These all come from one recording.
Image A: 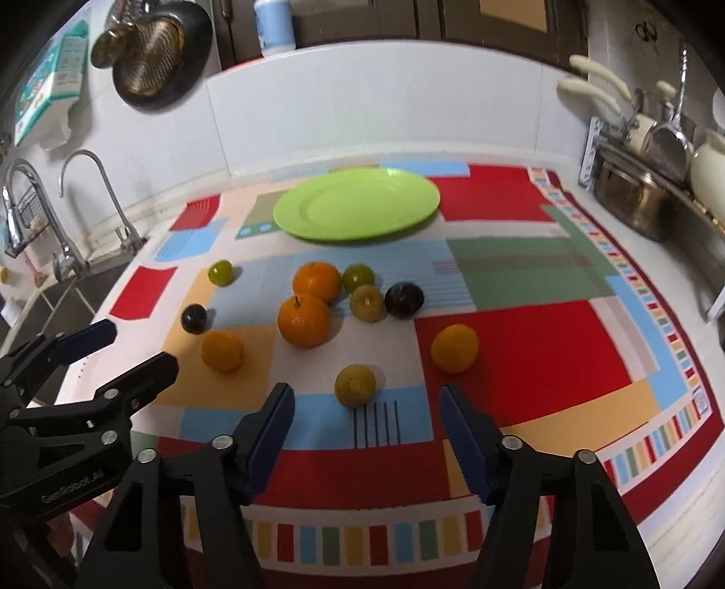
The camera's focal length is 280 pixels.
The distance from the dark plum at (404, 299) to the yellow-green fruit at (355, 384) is 7.6cm.
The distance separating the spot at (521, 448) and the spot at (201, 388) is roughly 21.3cm.
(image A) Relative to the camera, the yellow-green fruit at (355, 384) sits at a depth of 16.1cm.
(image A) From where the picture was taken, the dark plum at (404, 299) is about 20.4cm away.
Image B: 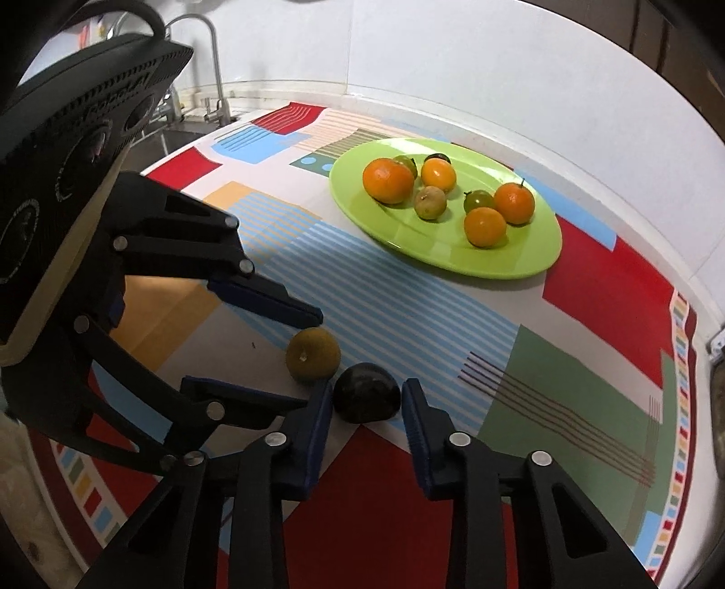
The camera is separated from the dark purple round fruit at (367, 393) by 11.2cm.
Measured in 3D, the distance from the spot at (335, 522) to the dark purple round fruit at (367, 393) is 6.4cm.
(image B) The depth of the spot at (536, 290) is 18.5cm.
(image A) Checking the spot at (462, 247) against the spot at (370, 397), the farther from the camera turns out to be the spot at (462, 247).
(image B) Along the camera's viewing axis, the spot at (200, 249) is 10.3cm out.
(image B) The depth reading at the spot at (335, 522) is 9.9cm.
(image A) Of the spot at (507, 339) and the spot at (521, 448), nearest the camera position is the spot at (521, 448).
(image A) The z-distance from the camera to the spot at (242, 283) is 26.9cm.
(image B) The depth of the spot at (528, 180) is 26.3cm.
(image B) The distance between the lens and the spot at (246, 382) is 13.3cm.
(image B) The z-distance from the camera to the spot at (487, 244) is 18.5cm.
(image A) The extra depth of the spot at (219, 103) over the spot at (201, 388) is 13.5cm.
